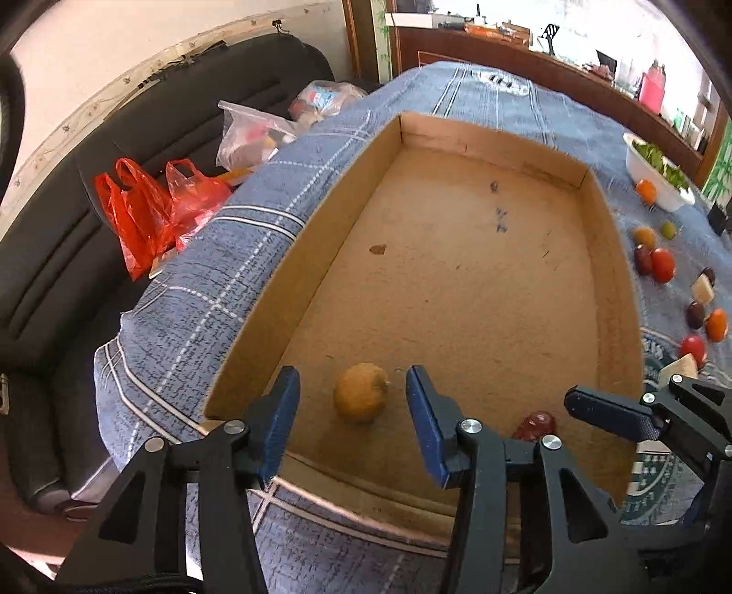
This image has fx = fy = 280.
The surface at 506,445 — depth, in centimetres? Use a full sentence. The camera is separated from the surface at 506,445 by 7.0 cm.
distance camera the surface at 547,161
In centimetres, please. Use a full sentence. The surface at 547,161 is at a depth of 20.1 cm.
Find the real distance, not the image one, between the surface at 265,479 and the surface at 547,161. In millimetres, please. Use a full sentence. In the real scene, the surface at 265,479 and the surface at 547,161 are separated by 314 mm, point to point.
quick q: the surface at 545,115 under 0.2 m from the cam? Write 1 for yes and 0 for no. 0
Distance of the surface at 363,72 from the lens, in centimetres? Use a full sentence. The depth of the surface at 363,72 is 105.0 cm.
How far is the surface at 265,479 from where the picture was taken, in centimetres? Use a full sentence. The z-distance from the camera to the surface at 265,479 is 6.7 cm.
